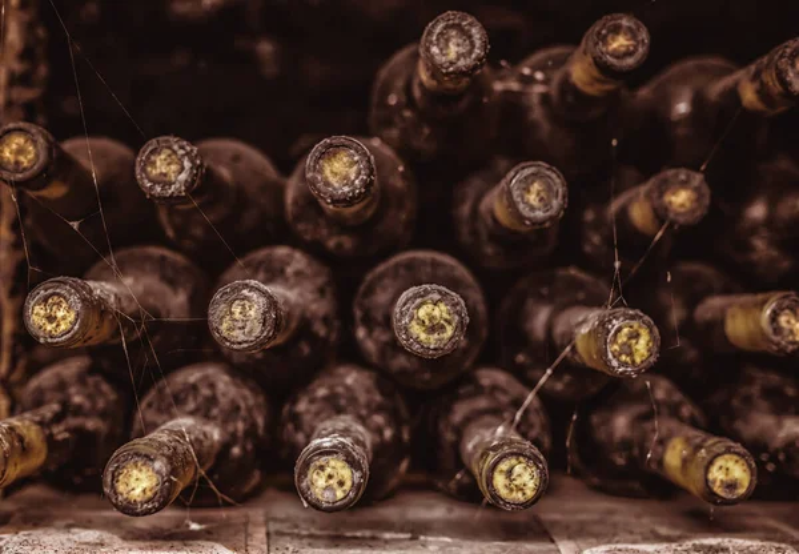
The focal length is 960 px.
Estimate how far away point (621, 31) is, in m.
0.414
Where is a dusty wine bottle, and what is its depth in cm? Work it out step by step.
Pixel: (657, 446)
Edges: (577, 421), (757, 477)
Span in pixels = sqrt((757 - 577)**2 + (477 - 421)**2) = 189 px
Actual span ~ 9.3 cm
Distance from the camera = focal length * actual span / span in pixels = 960 * 9.3 / 189 = 47.2 cm
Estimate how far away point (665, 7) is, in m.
0.523
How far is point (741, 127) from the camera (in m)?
0.475
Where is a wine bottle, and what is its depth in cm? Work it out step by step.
Pixel: (123, 306)
Edges: (24, 317), (207, 298)
Span in pixels = sqrt((207 - 24)**2 + (317 - 298)**2) = 184 px
Actual span ~ 8.9 cm
Distance from the camera = focal length * actual span / span in pixels = 960 * 8.9 / 184 = 46.4 cm
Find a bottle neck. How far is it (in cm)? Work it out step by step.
Pixel: (161, 465)
Edges: (109, 500), (217, 426)
Span in pixels = sqrt((217 - 109)**2 + (500 - 426)**2) = 131 px
Actual span ~ 5.3 cm
Distance from the camera = focal length * actual span / span in pixels = 960 * 5.3 / 131 = 38.8 cm
